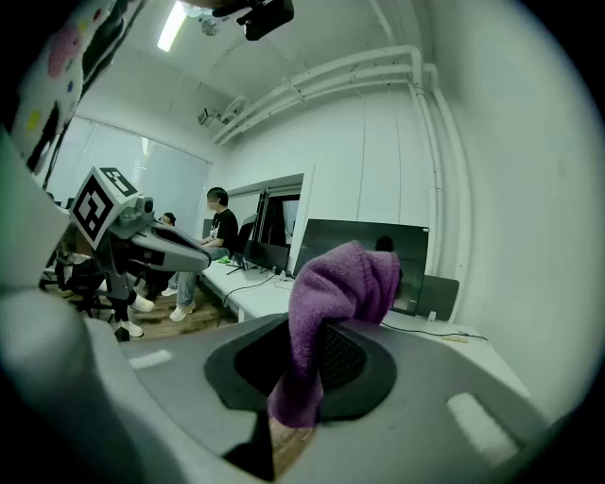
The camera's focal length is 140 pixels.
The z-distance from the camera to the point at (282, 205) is 1.936 metres.
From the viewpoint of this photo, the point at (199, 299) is 1.817 metres away.
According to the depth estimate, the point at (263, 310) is 0.590 metres from the camera.
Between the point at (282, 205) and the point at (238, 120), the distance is 1.597 metres.
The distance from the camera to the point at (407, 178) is 0.865 metres.
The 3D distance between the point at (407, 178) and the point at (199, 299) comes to 2.849 metres.
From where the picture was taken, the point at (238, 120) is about 1.738 metres away.
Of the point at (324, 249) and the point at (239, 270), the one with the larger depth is the point at (239, 270).
